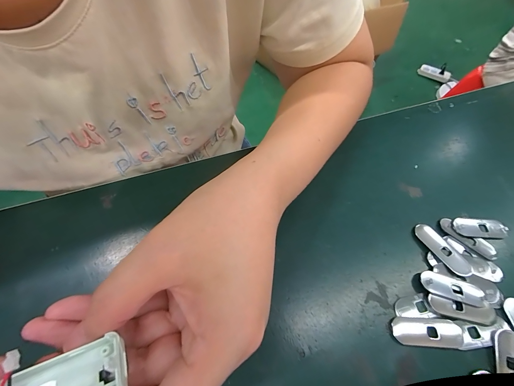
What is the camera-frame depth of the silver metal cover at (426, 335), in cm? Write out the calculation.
Edges: (391, 330), (462, 334)
True span across the line of sight ≈ 5.4 cm
Span in pixels = √((462 − 391)² + (334 − 330)²) = 71 px
Focal length ≈ 240 px
Distance from the camera = focal length × true span / span in pixels = 240 × 5.4 / 71 = 18.3 cm
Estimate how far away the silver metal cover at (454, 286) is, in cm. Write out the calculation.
Edges: (420, 279), (486, 300)
True span across the line of sight ≈ 5.6 cm
Span in pixels = √((486 − 420)² + (300 − 279)²) = 69 px
Distance from the camera = focal length × true span / span in pixels = 240 × 5.6 / 69 = 19.5 cm
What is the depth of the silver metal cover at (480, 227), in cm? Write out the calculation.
Edges: (452, 226), (508, 230)
True span across the line of sight ≈ 5.2 cm
Span in pixels = √((508 − 452)² + (230 − 226)²) = 56 px
Distance from the camera = focal length × true span / span in pixels = 240 × 5.2 / 56 = 22.3 cm
